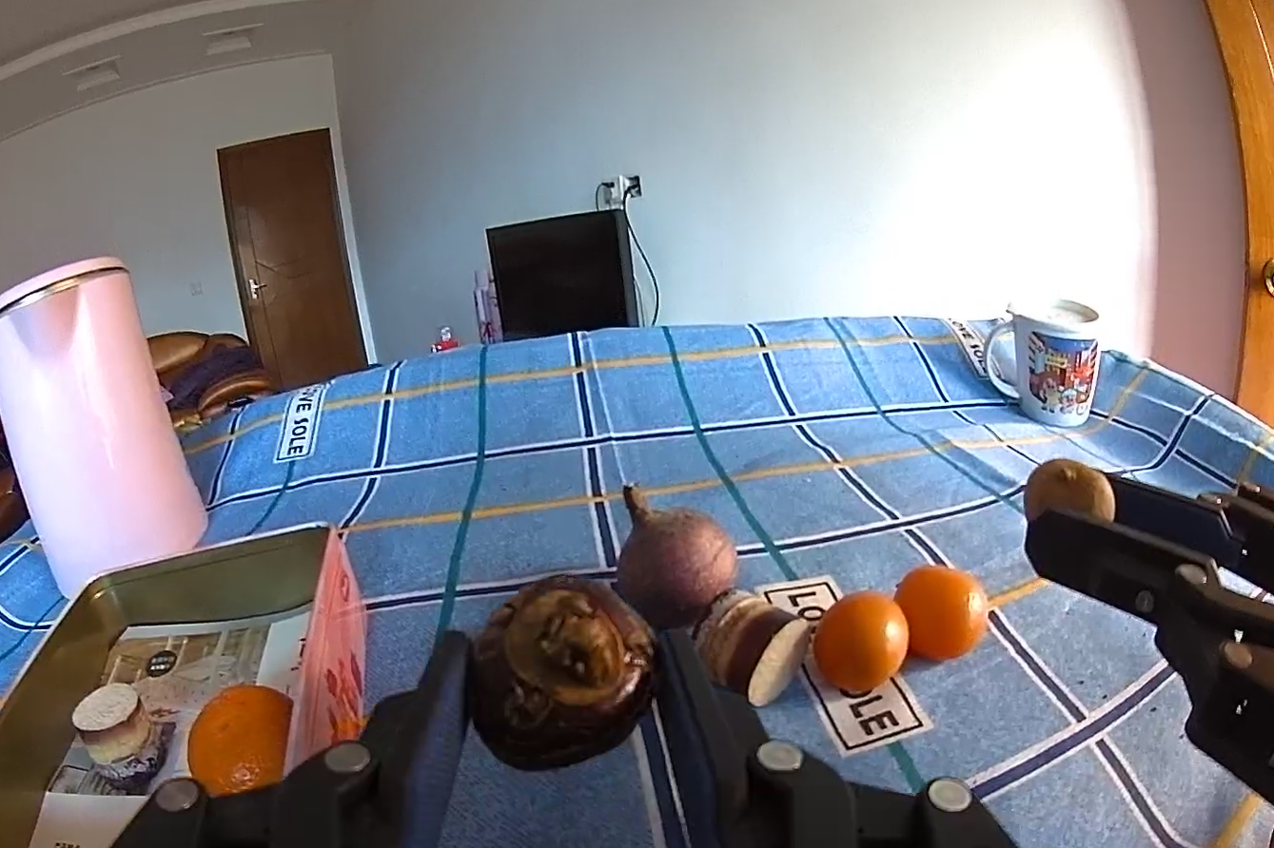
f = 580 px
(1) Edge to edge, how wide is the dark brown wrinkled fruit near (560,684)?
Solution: 3.5 cm
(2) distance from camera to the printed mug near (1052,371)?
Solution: 35.0 cm
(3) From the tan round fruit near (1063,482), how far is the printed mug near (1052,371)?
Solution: 39.0 cm
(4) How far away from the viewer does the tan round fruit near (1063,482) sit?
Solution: 10.5 cm
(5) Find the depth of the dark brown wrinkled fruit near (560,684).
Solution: 10.1 cm
